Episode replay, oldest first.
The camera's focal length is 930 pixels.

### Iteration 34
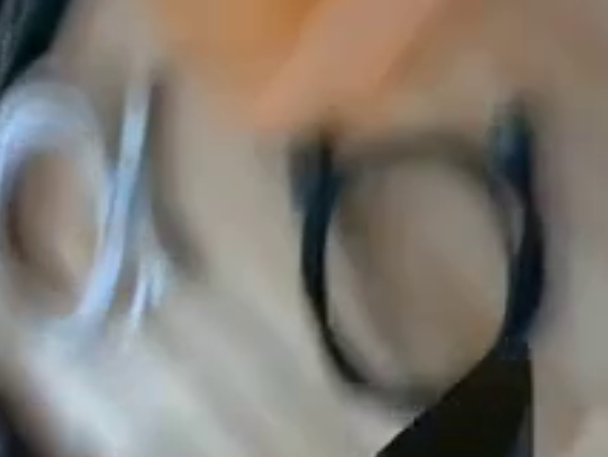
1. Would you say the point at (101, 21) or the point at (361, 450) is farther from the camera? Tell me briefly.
The point at (101, 21) is further away.
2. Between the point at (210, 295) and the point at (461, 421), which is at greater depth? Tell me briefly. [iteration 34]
The point at (210, 295) is further.

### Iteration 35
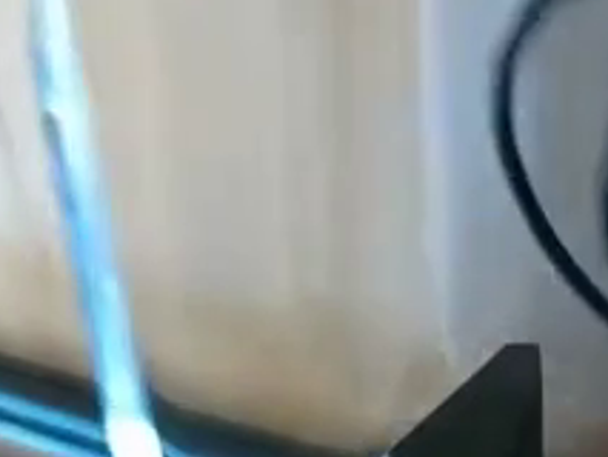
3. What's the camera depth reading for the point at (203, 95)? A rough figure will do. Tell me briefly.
It's roughly 29 cm from the lens.
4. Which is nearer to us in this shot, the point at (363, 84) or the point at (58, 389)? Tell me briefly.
The point at (363, 84) is nearer.
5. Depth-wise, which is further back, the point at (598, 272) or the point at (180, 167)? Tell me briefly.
The point at (180, 167) sits farther back.

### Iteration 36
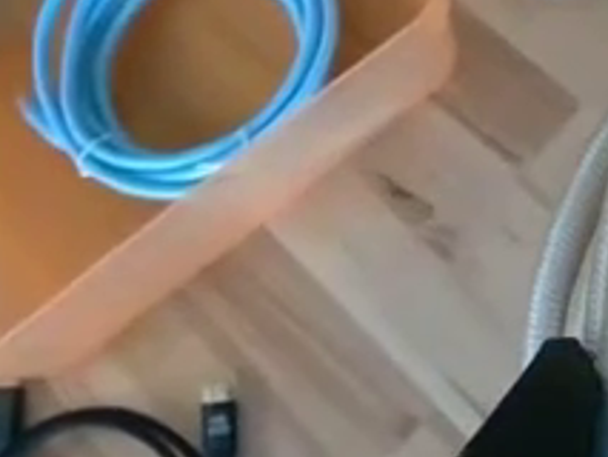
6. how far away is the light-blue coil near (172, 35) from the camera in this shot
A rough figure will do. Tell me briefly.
That's 47 cm.

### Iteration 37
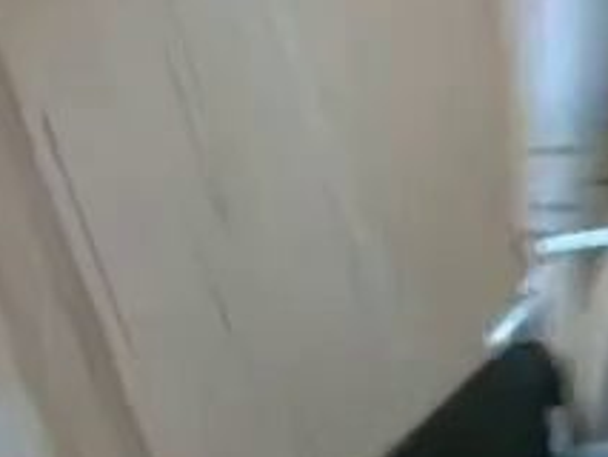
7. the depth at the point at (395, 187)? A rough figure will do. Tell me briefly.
It's roughly 10 cm from the lens.
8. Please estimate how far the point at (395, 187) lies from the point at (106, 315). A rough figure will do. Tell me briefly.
It comes to 3 cm.
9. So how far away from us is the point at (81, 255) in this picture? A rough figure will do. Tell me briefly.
Roughly 10 cm from the viewpoint.
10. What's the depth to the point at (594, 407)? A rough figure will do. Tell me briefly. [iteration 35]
That's 25 cm.
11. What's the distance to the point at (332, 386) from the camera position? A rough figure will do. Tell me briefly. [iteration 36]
Approximately 39 cm.
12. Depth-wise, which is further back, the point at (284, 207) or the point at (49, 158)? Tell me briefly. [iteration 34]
Probably the point at (49, 158).
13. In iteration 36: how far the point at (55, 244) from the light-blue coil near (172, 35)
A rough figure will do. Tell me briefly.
Straight line: 11 cm.
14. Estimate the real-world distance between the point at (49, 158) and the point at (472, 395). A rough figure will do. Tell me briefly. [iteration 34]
My estimate is 53 cm.
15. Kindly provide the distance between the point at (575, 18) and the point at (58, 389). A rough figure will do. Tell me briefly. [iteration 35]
My estimate is 24 cm.
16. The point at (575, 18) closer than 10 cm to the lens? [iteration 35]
no
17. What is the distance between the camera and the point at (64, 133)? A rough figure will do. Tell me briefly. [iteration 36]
It's 44 cm away.
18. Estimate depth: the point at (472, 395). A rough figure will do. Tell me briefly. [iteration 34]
9 cm.
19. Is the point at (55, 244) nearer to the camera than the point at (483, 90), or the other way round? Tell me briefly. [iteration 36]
The nearer one is the point at (483, 90).
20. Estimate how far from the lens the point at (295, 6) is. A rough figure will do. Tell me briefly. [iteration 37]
10 cm, roughly.
